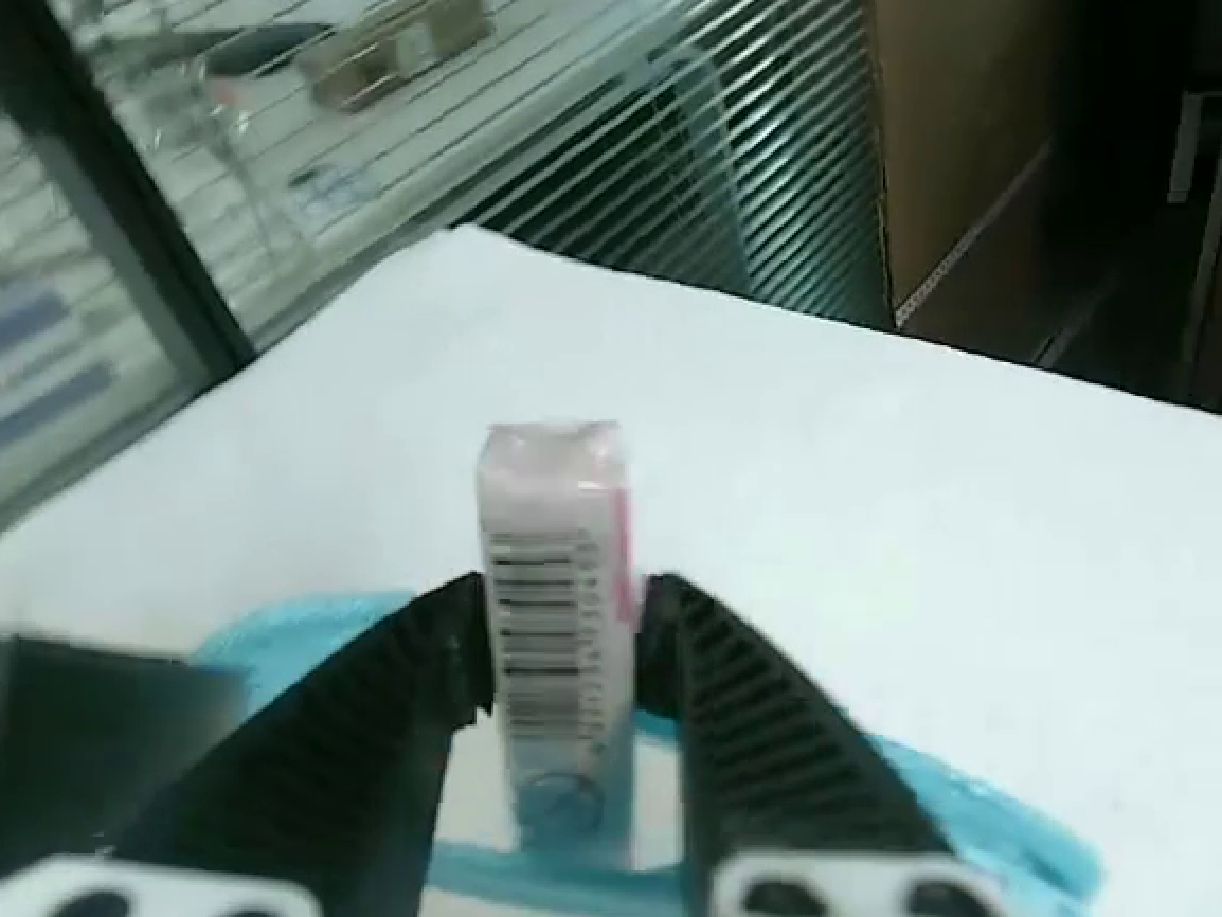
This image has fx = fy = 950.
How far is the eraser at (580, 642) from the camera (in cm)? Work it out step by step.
Actual span ≈ 1.9 cm
Endpoints: (491, 651), (635, 638)
Span in the image = √((635 - 491)² + (651 - 638)²) = 145 px
Depth = focal length × actual span / span in the image = 950 × 1.9 / 145 = 12.4 cm
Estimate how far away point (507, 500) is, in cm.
11.7
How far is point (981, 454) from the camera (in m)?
0.382
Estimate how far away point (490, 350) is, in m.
0.515
